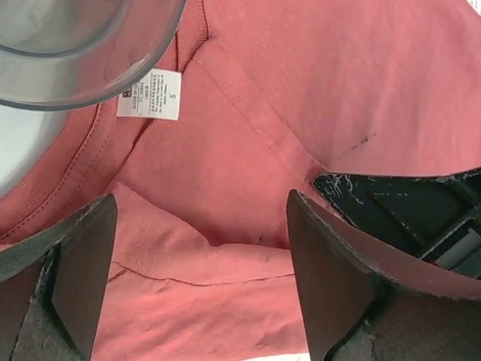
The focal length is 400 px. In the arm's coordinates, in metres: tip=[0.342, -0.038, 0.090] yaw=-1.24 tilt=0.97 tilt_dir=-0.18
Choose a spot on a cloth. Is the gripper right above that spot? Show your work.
Cloth: pixel (209, 265)
Going straight down, the gripper lands at: (128, 183)
Offset right in the picture ≈ 0.041 m
Offset up in the picture ≈ -0.047 m
Picture right, in the arm's axes = (cos(yaw), sin(yaw)) = (cos(-1.24), sin(-1.24)) = (0.325, -0.946)
Picture up, in the arm's axes = (-sin(yaw), cos(yaw)) = (0.946, 0.325)
Move = offset right × picture right + offset up × picture up = 0.041 × (0.325, -0.946) + (-0.047) × (0.946, 0.325) = (-0.031, -0.054) m
New position = tip + move = (0.342, -0.038) + (-0.031, -0.054) = (0.311, -0.092) m
Distance to move = √((-0.031)² + (-0.054)²) = 0.062 m
Lined up (within 0.02 m)? 0.062 ≥ 0.02, so no
